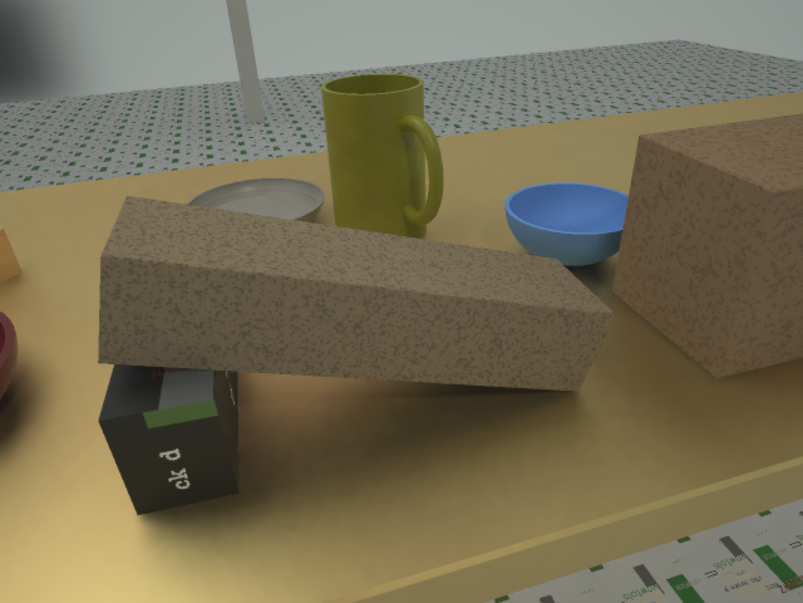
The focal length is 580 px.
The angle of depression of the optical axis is 31°.
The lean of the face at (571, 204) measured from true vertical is 25°.
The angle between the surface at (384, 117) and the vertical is 0°.
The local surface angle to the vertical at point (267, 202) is 90°.
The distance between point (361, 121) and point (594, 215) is 18.5 centimetres.
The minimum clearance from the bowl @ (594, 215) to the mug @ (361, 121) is 4.5 centimetres.
